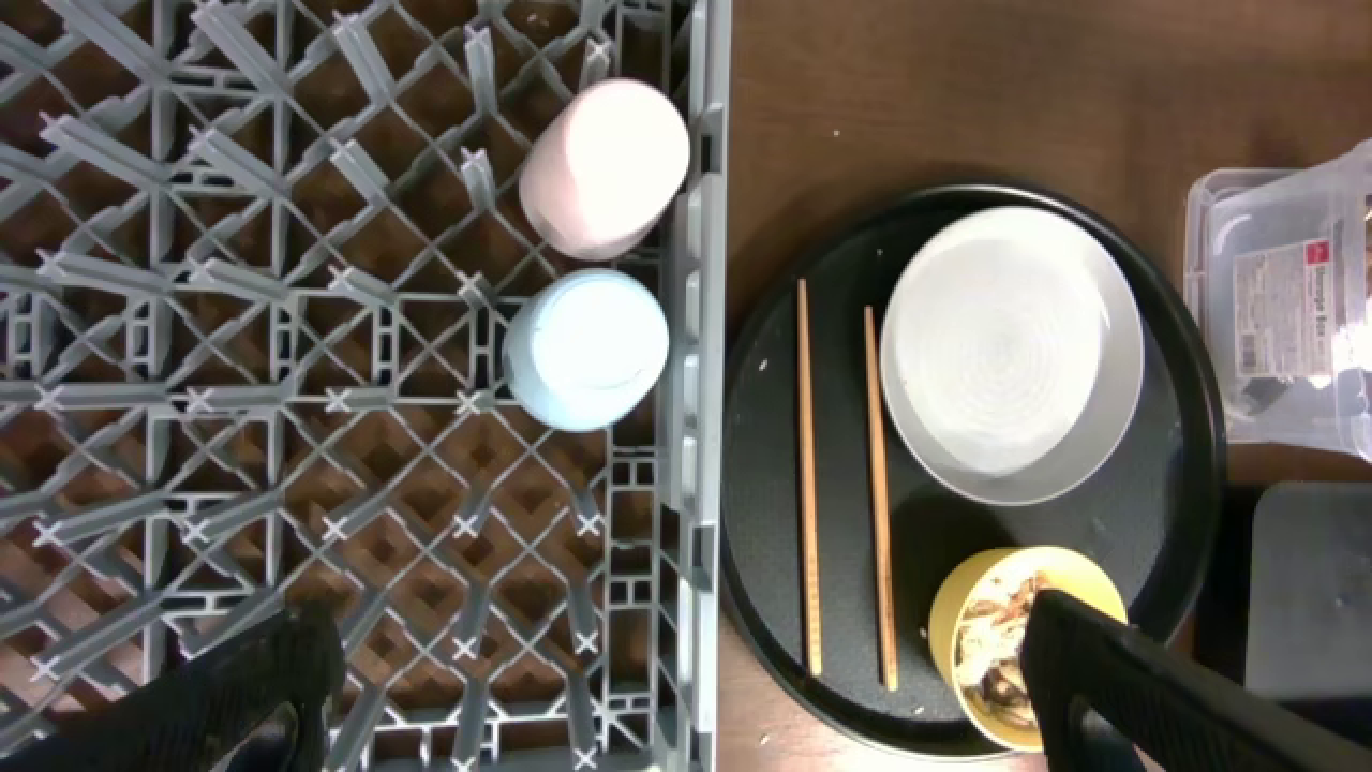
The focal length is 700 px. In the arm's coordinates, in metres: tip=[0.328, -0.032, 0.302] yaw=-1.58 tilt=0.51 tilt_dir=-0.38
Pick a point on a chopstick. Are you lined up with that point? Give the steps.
Chopstick: at (869, 322)
Spot straight below the gripper: (578, 456)
Offset right in the image ≈ 0.177 m
Offset up in the image ≈ 0.081 m
Image right, in the arm's axes = (cos(yaw), sin(yaw)) = (cos(-1.58), sin(-1.58)) = (-0.009, -1.000)
Image up, in the arm's axes = (-sin(yaw), cos(yaw)) = (1.000, -0.009)
Move = offset right * image right + offset up * image up = 0.177 * (-0.009, -1.000) + 0.081 * (1.000, -0.009) = (0.079, -0.178) m
Target = tip + move = (0.328, -0.032) + (0.079, -0.178) = (0.407, -0.210) m
Distance to move = sqrt(0.079^2 + (-0.178)^2) = 0.195 m
Lined up (within 0.02 m)? 0.195 >= 0.02, so no
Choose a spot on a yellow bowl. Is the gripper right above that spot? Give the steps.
Yellow bowl: at (1079, 567)
Spot straight below the gripper: (578, 456)
Offset right in the image ≈ 0.305 m
Offset up in the image ≈ -0.069 m
Image right, in the arm's axes = (cos(yaw), sin(yaw)) = (cos(-1.58), sin(-1.58)) = (-0.009, -1.000)
Image up, in the arm's axes = (-sin(yaw), cos(yaw)) = (1.000, -0.009)
Move = offset right * image right + offset up * image up = 0.305 * (-0.009, -1.000) + (-0.069) * (1.000, -0.009) = (-0.072, -0.304) m
Target = tip + move = (0.328, -0.032) + (-0.072, -0.304) = (0.256, -0.336) m
Distance to move = sqrt((-0.072)^2 + (-0.304)^2) = 0.312 m
Lined up (within 0.02 m)? 0.312 >= 0.02, so no
